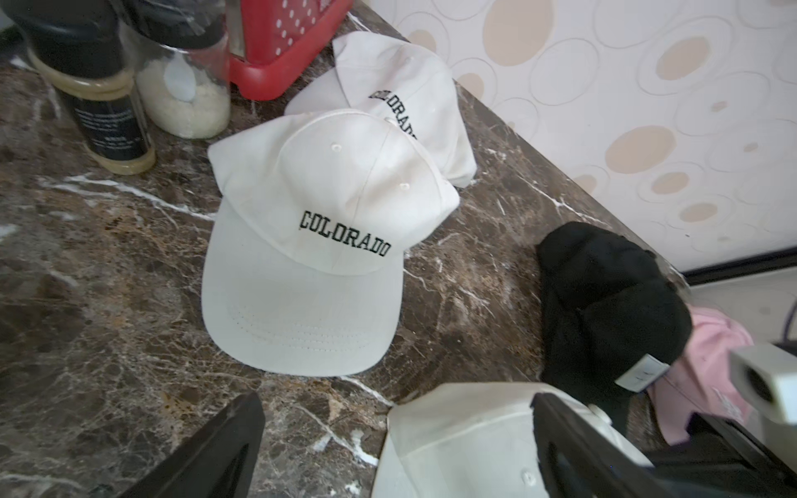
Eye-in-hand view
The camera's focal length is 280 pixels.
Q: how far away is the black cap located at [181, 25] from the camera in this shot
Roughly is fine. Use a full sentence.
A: Measured from the camera, the black cap located at [181, 25] is 17cm away.
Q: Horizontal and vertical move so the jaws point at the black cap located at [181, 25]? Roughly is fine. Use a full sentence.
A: The alignment correction needed for the black cap located at [181, 25] in the end effector's frame is 13cm left and 12cm up.
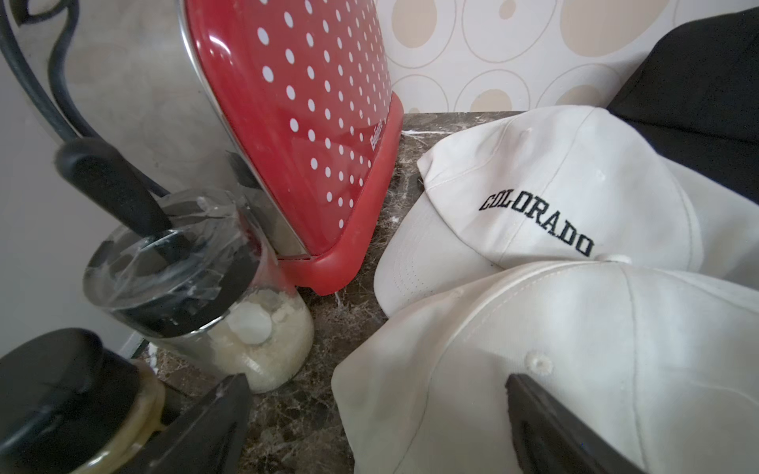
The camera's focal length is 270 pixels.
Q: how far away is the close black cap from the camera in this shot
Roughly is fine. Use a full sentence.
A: Measured from the camera, the close black cap is 8cm away.
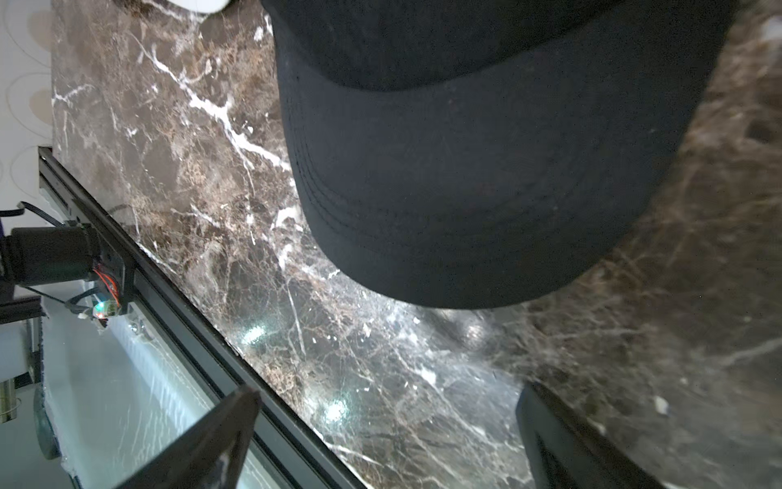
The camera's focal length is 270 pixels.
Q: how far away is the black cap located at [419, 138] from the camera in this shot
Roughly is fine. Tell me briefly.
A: Measured from the camera, the black cap is 12cm away.
